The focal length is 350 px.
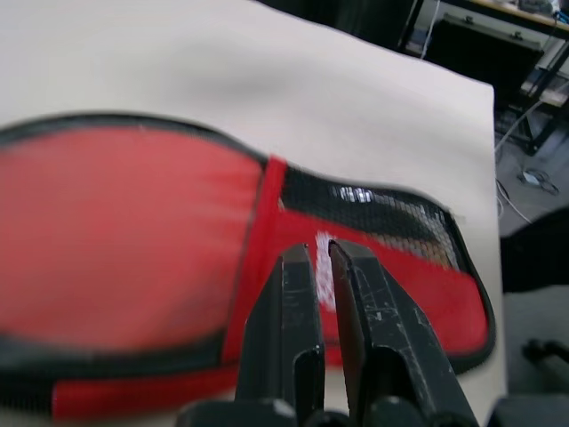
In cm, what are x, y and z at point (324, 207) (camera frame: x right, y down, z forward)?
(2.2, -0.5, 19.2)

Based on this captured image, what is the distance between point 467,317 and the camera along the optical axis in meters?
0.160

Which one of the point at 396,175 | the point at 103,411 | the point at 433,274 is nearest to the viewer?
the point at 103,411

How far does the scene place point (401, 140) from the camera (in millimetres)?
313

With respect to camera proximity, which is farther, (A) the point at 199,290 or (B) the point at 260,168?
(B) the point at 260,168

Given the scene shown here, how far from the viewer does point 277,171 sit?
20.5 centimetres

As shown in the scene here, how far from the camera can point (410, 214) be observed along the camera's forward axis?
20.7 cm

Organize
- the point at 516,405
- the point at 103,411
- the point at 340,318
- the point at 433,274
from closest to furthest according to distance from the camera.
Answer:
the point at 516,405, the point at 340,318, the point at 103,411, the point at 433,274

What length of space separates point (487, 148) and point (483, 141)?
0.013 metres

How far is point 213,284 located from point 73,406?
62mm

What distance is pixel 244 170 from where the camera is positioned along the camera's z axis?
205mm

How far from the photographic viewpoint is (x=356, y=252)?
8.6 cm

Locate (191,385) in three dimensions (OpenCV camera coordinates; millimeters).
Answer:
(-32, 59, 120)

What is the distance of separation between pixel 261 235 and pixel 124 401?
0.085 metres

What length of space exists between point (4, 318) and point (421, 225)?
19.9cm

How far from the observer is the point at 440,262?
7.14 inches

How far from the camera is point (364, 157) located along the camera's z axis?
0.277 meters

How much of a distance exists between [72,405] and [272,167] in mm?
144

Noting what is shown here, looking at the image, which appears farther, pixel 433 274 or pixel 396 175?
pixel 396 175

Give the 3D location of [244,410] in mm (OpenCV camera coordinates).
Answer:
(-6, 29, 51)

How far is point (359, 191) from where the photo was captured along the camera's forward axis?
0.211 meters

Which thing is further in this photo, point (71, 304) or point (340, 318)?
point (71, 304)

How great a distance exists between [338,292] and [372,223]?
114mm
